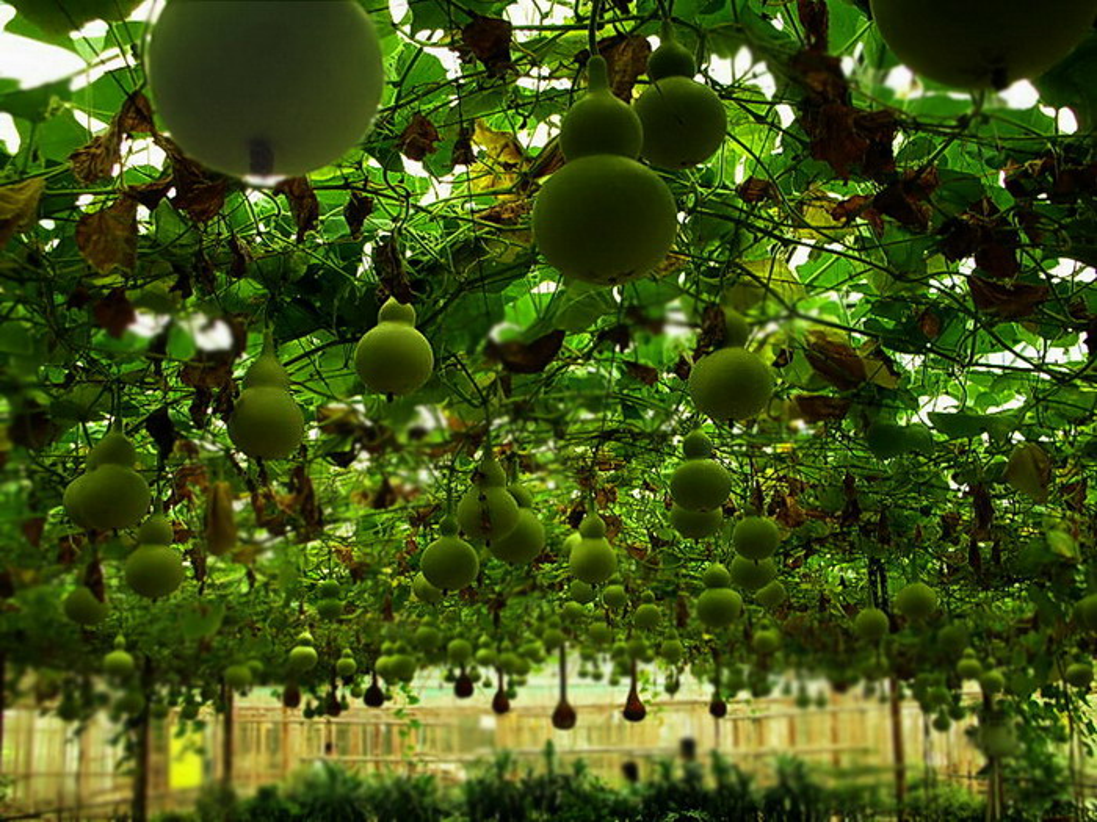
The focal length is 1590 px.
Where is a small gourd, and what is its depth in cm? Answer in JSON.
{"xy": [679, 110], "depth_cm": 241.3}
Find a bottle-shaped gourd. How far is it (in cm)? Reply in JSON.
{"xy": [604, 194], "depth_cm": 220.9}
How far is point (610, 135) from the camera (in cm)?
230.3
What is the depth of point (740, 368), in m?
2.966
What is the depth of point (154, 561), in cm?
350.7
